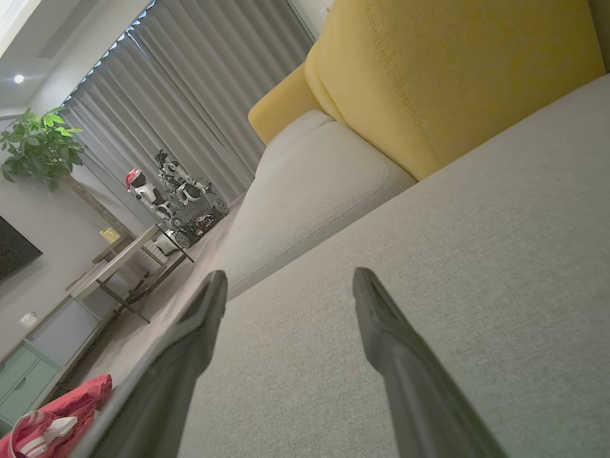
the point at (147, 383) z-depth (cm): 6
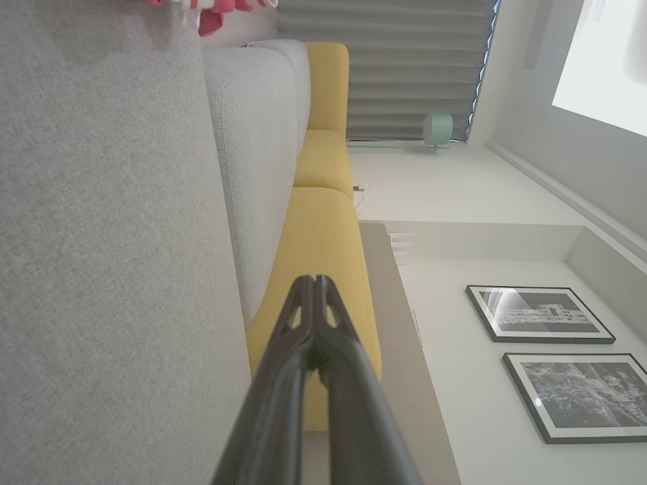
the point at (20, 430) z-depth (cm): 13
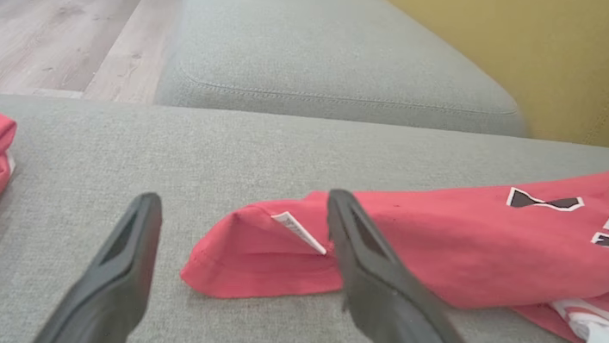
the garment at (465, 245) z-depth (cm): 23
